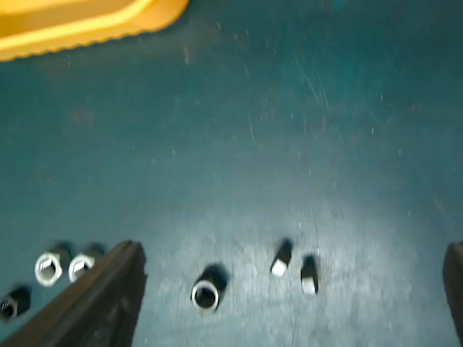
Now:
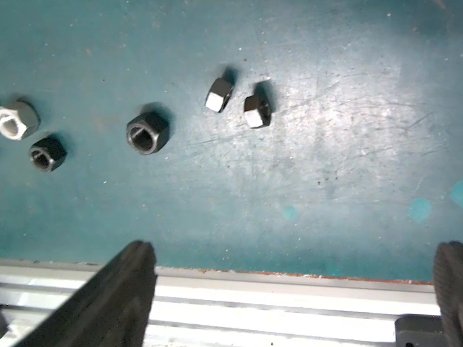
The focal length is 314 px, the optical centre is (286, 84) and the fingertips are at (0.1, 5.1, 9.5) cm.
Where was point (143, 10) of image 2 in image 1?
[230, 188]
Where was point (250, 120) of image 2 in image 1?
[305, 287]
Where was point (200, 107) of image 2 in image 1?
[259, 271]
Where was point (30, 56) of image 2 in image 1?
[123, 212]
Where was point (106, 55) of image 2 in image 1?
[190, 218]
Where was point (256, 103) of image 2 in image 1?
[311, 272]
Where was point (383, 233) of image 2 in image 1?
out of view
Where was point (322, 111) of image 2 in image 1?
[358, 284]
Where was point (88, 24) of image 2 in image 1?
[182, 193]
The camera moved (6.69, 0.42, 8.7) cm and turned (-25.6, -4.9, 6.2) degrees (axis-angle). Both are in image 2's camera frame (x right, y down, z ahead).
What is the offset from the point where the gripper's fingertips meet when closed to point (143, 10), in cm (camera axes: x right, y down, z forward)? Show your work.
Same point in image 1: (230, 188)
Lens distortion: small
Corrected for the turn = (230, 188) rotated by (25.6, 4.9, -6.2) degrees = (263, 47)
Shift in x = 263 - 143 = 120 px
Pixels from centre = 263 - 286 = -23 px
Depth = (focal length × move right - pixels from centre × move ahead) / shift = (314 × 6.69 - (-23) × 8.7) / 120 = (2100.66 - (-200.1)) / 120 = 2300.76 / 120 = 19.2 cm
Right of the camera ≈ -8.8 cm
Down from the camera ≈ -4.3 cm
Offset = (right, down, depth) - fingertips = (-8.8, -4.3, 19.2) - (0.1, 5.1, 9.5) = (-8.9, -9.4, 9.7) cm
Between the fingers? no
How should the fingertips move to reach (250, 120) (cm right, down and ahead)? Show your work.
Same point in image 1: (305, 287)
Lens distortion: small
Corrected for the turn = (305, 287) rotated by (25.6, 4.9, -6.2) degrees = (339, 121)
Shift in x = 339 - 250 = 89 px
Pixels from centre = 339 - 286 = 53 px
Depth = (focal length × move right - pixels from centre × move ahead) / shift = (314 × 6.69 - 53 × 8.7) / 89 = (2100.66 - 461.1) / 89 = 1639.56 / 89 = 18.4 cm
Right of the camera = (x - centre x) × depth / focal length = (250 - 286) × 18.4 / 314 = -2.1 cm
Down from the camera = (y - centre y) × depth / focal length = (120 - 84) × 18.4 / 314 = 2.1 cm
Offset = (right, down, depth) - fingertips = (-2.1, 2.1, 18.4) - (0.1, 5.1, 9.5) = (-2.2, -3.0, 8.9) cm
Between the fingers? no
